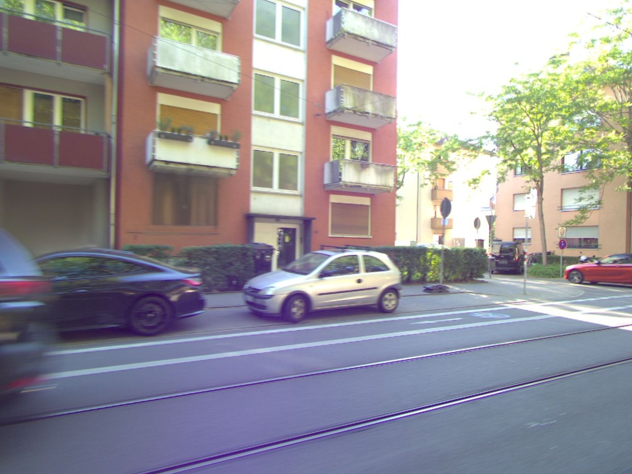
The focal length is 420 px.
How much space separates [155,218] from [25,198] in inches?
141

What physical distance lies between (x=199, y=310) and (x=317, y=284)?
2642mm

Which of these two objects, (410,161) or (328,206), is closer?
(328,206)

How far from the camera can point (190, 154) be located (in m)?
13.4

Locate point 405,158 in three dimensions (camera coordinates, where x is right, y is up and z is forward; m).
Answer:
(8.14, 6.88, 38.27)

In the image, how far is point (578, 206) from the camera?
28.1 metres

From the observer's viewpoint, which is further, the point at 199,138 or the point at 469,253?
the point at 469,253

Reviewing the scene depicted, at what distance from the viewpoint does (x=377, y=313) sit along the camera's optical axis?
9.27m

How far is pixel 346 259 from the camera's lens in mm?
9803

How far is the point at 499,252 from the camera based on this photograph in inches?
1063

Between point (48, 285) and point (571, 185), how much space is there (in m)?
36.7

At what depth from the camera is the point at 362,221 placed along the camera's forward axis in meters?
18.2

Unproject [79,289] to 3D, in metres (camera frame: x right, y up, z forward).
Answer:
(-1.74, -0.37, 3.19)

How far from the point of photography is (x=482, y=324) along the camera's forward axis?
7898mm

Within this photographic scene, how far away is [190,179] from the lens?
48.2ft

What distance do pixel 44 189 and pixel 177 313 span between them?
8.39 meters

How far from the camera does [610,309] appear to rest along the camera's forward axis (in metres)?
9.92

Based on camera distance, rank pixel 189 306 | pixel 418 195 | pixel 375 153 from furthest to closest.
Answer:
pixel 418 195
pixel 375 153
pixel 189 306

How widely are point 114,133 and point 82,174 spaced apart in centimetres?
160

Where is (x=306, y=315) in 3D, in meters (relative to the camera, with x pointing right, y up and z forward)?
(-0.20, -1.60, 9.01)

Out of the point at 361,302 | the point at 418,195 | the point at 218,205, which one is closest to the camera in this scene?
the point at 361,302

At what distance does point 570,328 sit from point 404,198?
3818cm

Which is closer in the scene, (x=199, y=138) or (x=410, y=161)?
(x=199, y=138)
